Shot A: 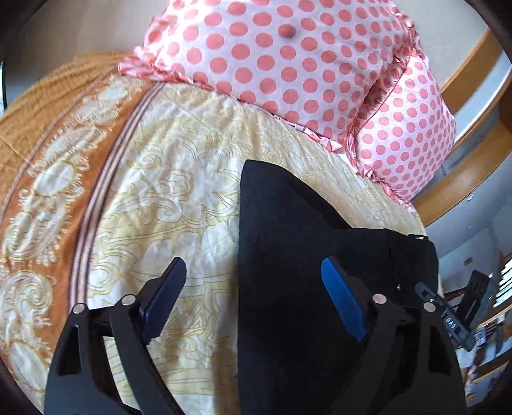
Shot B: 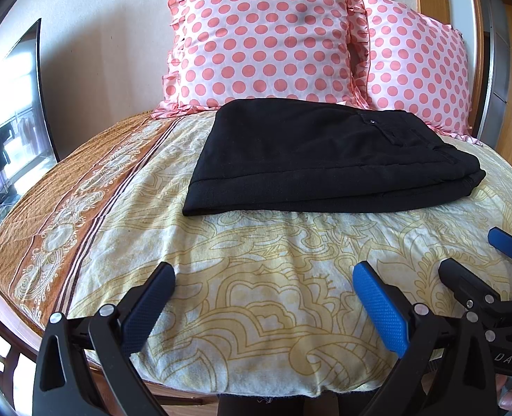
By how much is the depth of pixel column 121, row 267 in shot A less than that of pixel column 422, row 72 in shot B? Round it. 23 centimetres
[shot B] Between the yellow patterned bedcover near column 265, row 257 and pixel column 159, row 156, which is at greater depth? pixel column 159, row 156
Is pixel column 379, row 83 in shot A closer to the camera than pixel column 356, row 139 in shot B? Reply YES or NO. NO
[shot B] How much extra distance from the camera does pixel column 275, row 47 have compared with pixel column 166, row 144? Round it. 9 centimetres
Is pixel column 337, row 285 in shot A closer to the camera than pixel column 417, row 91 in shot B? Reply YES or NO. YES
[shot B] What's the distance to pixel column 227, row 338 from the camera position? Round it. 9 centimetres
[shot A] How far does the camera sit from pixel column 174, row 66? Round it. 24 centimetres
